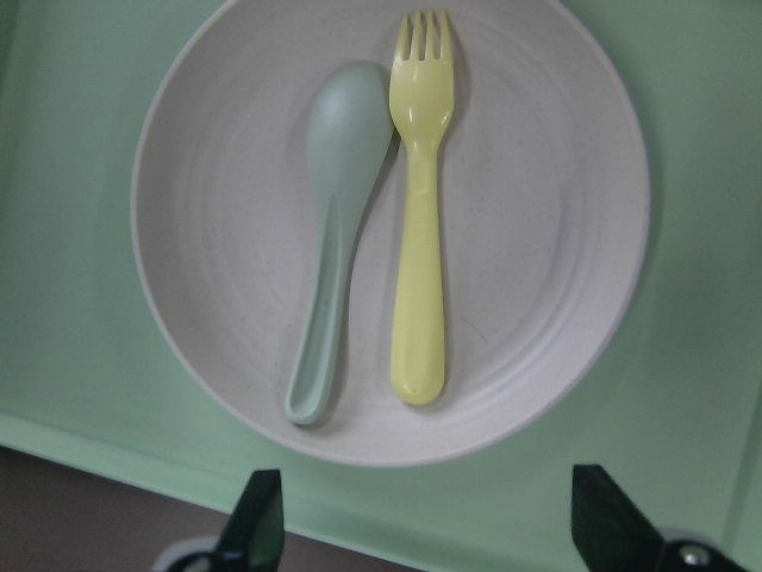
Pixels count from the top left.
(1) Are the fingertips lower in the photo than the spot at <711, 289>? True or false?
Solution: True.
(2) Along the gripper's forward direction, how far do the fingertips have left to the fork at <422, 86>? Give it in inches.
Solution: 2.9 inches.
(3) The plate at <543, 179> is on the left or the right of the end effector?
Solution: Right.
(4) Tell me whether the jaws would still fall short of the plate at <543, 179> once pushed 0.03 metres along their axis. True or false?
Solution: True.
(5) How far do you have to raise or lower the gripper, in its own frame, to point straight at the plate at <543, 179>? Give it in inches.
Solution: Up: 3.7 inches.
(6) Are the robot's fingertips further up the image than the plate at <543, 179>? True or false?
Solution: False.
